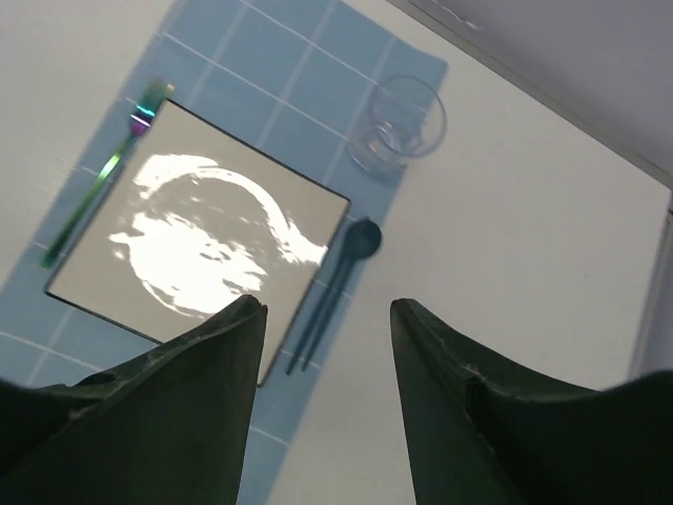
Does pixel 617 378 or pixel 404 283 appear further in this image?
pixel 617 378

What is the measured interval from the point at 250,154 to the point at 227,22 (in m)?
0.153

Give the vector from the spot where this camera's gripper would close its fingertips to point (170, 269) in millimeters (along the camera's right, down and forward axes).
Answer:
(-154, 1, 246)

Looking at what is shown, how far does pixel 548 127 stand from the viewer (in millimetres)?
566

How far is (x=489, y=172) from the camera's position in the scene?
530 mm

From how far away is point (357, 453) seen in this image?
0.446m

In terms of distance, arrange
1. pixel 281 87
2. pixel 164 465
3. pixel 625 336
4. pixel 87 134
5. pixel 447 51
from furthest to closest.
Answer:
pixel 625 336
pixel 447 51
pixel 281 87
pixel 87 134
pixel 164 465

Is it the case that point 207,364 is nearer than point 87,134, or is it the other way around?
point 207,364

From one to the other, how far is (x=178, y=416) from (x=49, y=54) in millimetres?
462

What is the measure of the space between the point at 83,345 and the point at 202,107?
0.261 m

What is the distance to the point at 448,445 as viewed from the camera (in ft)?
0.263

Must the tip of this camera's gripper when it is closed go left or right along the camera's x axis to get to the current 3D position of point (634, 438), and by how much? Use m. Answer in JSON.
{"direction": "right", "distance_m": 0.029}

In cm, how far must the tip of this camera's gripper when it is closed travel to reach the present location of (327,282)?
30.2

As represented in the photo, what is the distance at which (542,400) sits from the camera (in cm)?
4.5

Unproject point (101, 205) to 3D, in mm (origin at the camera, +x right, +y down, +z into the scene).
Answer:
(-218, -41, 384)

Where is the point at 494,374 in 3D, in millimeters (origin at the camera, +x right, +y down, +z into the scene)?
(30, 23, 76)

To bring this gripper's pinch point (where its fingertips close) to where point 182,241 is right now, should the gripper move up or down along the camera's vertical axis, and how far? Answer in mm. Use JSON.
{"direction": "up", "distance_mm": 26}

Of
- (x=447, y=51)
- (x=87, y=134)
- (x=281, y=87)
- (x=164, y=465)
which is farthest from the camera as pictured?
(x=447, y=51)

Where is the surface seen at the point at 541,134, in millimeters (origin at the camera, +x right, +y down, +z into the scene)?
(284, -158, 561)

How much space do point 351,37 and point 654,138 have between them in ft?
1.565

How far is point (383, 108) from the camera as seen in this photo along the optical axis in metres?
0.493

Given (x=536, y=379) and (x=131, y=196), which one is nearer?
(x=536, y=379)

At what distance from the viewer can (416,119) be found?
50.5 centimetres

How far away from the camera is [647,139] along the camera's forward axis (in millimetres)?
609

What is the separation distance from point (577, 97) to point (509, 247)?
252 millimetres

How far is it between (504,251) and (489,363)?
48.1 centimetres

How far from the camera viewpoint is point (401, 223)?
486 mm
